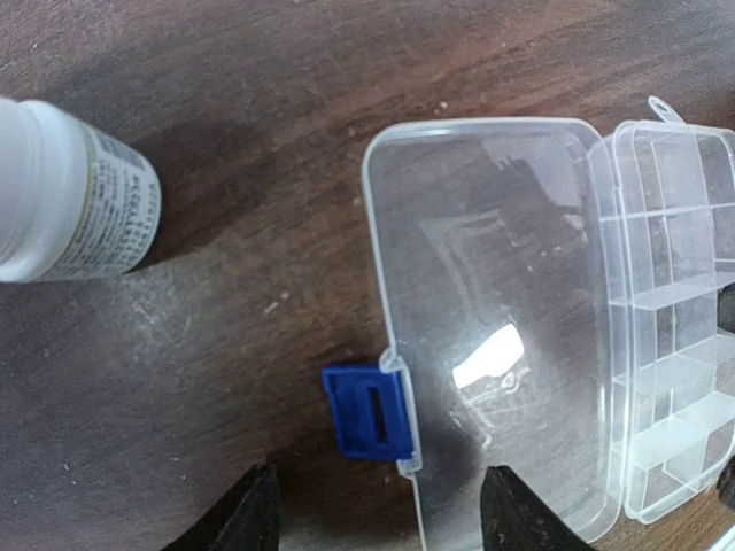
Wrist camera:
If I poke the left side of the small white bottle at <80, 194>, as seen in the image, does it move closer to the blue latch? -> yes
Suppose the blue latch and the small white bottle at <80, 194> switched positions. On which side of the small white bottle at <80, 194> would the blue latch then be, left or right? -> left
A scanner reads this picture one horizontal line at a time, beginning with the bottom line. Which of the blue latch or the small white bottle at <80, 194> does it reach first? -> the blue latch
